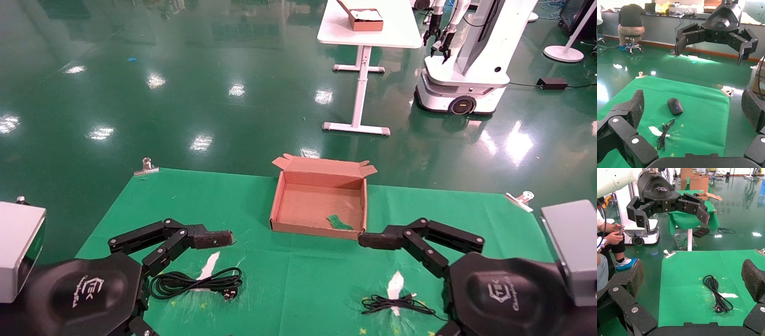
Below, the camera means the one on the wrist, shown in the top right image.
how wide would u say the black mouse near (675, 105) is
0.057 metres

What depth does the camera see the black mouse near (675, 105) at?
0.701 metres

